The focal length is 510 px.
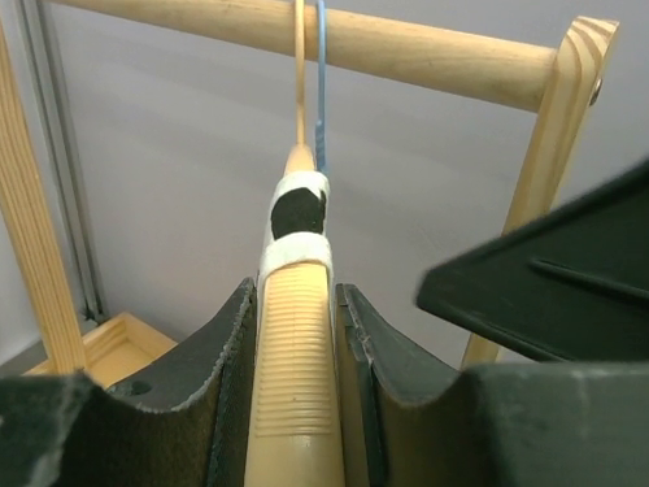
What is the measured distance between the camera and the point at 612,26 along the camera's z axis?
0.205 meters

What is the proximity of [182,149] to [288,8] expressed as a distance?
40.7cm

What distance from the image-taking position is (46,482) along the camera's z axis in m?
0.031

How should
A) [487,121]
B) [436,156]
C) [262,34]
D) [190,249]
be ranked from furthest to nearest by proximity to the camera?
[190,249], [436,156], [487,121], [262,34]

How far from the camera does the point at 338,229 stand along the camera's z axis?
57.7 centimetres

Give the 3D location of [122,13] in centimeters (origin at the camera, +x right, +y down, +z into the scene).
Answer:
(-13.6, -15.5, 33.5)

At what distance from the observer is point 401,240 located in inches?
21.30

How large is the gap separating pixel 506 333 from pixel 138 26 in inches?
23.58

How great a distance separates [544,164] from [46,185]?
756mm

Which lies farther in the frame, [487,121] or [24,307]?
[24,307]

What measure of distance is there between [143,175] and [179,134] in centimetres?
11.0

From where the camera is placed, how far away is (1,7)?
624 mm

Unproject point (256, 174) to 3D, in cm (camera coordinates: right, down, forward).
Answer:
(-8.1, -8.1, 60.0)

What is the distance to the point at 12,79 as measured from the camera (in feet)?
1.699

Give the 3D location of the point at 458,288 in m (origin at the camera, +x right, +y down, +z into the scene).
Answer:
(0.038, 0.013, 0.144)

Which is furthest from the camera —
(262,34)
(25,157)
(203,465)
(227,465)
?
(25,157)

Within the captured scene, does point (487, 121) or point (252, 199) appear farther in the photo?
point (252, 199)

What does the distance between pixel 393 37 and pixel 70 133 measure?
0.647 meters

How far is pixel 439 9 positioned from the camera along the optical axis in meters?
0.417

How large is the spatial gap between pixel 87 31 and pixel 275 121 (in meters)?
0.299

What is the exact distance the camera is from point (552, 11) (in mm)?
378

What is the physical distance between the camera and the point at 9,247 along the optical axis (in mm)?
743

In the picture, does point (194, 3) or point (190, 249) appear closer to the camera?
point (194, 3)
